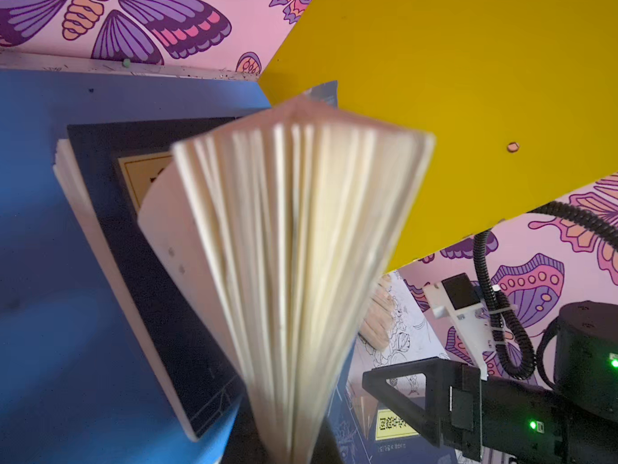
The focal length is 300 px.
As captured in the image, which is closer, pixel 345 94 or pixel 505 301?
pixel 345 94

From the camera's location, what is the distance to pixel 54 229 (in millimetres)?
119

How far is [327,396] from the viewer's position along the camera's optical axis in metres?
0.072

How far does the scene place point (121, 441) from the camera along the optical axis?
0.364 feet

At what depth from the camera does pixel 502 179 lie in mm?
194

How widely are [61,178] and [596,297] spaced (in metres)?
0.654

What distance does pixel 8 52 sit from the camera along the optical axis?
276 millimetres

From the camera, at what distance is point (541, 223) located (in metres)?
0.499

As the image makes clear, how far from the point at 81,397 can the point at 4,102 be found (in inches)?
5.02

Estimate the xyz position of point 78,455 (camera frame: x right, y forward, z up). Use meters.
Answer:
(-0.082, 0.101, -0.074)

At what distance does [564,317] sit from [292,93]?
27.4 cm

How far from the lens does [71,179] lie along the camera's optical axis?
0.114m

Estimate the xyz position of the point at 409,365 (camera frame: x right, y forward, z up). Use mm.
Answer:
(93, 303, -119)

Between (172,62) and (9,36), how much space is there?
0.191 meters

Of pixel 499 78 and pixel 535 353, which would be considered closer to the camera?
pixel 499 78

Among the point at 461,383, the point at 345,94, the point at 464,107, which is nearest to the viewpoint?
the point at 464,107

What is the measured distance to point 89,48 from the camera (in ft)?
1.086
